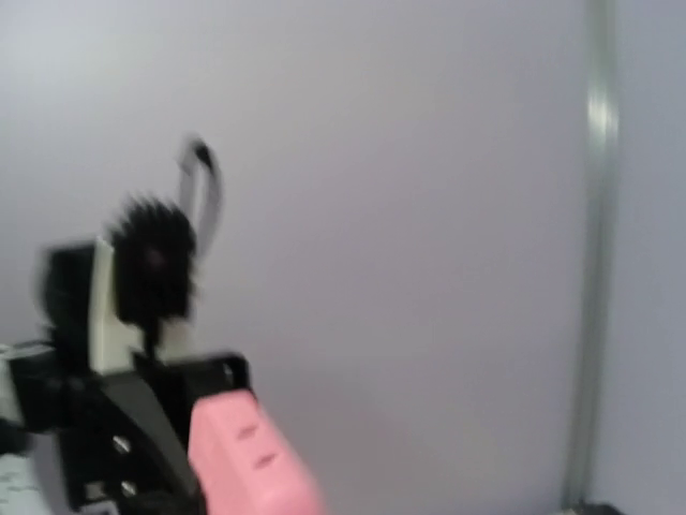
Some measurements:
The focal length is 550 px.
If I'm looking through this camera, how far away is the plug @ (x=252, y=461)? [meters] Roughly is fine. 0.16 m
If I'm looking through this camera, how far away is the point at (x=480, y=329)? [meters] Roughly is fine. 0.79 m
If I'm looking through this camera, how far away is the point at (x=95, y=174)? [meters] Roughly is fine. 0.60 m
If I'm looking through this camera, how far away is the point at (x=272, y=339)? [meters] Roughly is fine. 0.69 m
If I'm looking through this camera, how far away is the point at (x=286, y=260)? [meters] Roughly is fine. 0.68 m
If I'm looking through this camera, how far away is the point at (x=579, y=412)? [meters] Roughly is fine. 0.86 m
